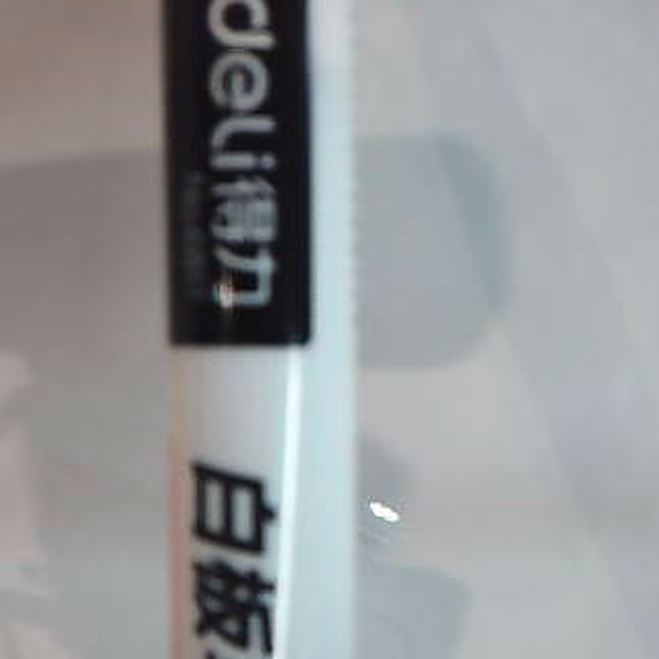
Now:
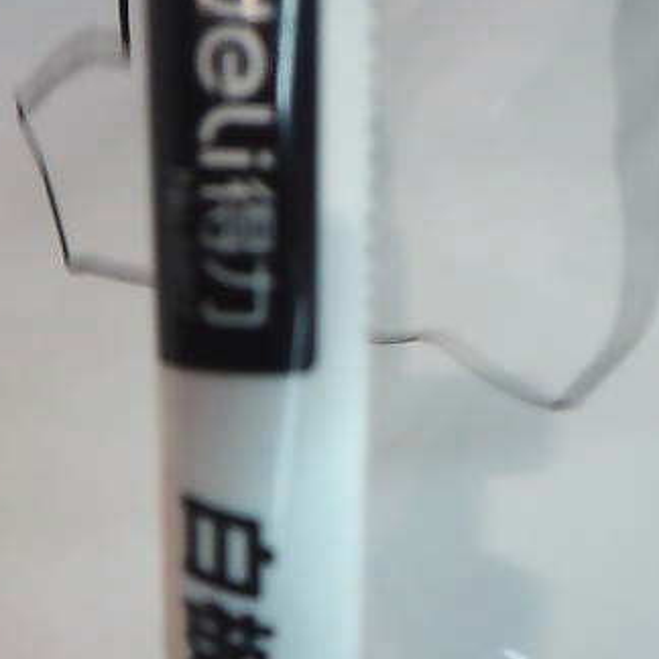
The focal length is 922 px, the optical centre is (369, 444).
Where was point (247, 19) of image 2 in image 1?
moved
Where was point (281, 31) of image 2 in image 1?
moved
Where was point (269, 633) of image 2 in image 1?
moved
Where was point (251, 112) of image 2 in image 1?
moved
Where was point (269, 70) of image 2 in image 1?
moved
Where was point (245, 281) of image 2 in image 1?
moved
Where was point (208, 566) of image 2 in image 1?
moved
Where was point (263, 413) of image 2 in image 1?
moved
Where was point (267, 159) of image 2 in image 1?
moved
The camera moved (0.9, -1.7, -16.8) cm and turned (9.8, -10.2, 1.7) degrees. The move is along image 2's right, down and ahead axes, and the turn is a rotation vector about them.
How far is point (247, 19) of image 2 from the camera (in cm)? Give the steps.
Match in image 1: it moved, so can't triangulate
Depth by eye ≈ 6.3 cm
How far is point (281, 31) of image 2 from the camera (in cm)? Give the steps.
Match in image 1: it moved, so can't triangulate
Depth by eye ≈ 6.4 cm
